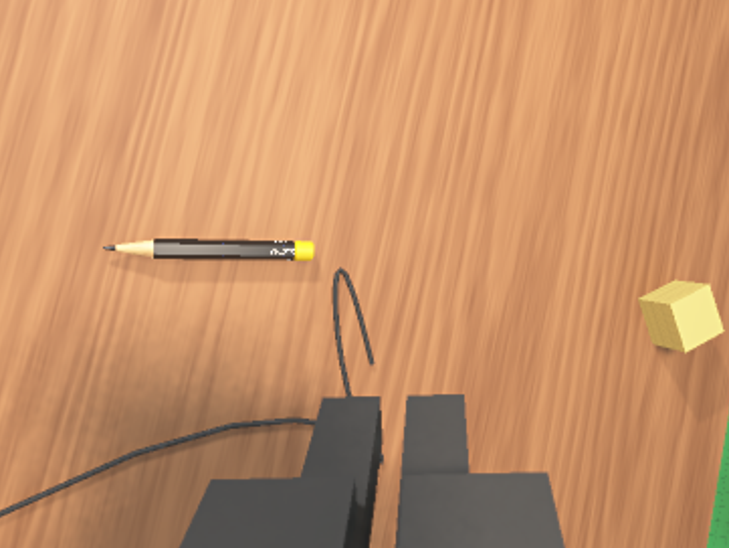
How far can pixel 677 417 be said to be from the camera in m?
0.443

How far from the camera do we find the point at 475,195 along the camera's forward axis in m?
0.398

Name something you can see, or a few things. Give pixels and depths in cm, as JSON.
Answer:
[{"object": "pencil", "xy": [219, 249], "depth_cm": 35.6}, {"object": "cube", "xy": [681, 316], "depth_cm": 40.2}]

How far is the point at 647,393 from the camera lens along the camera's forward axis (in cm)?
43.6

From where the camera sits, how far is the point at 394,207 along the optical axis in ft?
1.267

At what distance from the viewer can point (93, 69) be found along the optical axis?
13.56 inches

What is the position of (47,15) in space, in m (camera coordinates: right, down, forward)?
(-0.150, -0.125, 0.338)

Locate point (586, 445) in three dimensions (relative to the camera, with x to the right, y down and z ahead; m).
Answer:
(0.140, 0.107, 0.428)

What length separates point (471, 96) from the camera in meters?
0.392

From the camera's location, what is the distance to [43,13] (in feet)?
1.107

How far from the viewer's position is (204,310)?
366 mm
